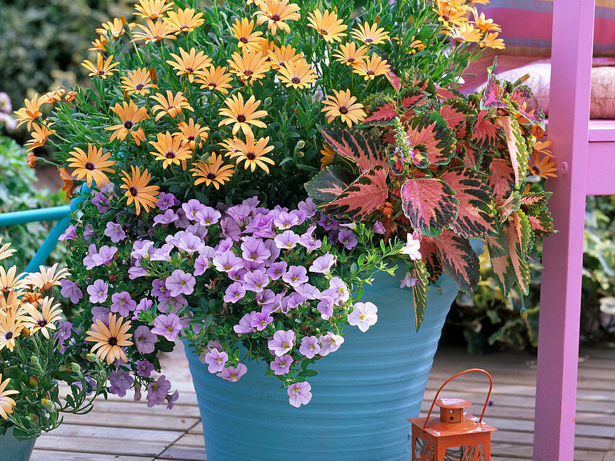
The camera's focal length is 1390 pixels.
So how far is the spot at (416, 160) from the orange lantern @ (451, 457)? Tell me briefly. Around 0.43 m, point to point.
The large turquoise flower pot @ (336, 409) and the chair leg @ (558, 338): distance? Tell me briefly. Estimated: 0.35 m.
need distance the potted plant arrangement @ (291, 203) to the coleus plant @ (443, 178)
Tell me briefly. My estimate is 0.22 m.
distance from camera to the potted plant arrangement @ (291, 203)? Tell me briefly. 1.99 m or so.
